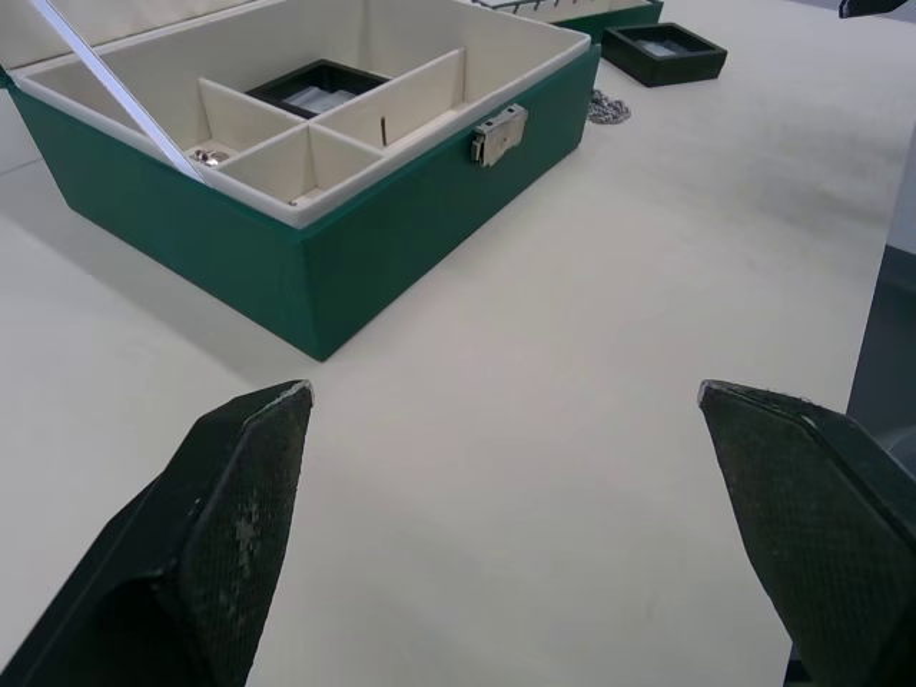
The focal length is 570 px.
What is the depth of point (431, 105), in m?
0.348
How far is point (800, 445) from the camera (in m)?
0.073
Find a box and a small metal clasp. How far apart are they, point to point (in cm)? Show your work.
Box: at (660, 53), depth ~ 44.7 cm
Small metal clasp: at (501, 132), depth ~ 24.3 cm
Difference in the image plane ~ 20.0 cm
Depth difference = 44.7 - 24.3 = 20.4 cm
Total distance = sqrt(difference in the image plane**2 + depth difference**2) = sqrt(20.0**2 + 20.4**2) = 28.6 cm
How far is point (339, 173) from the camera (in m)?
0.269
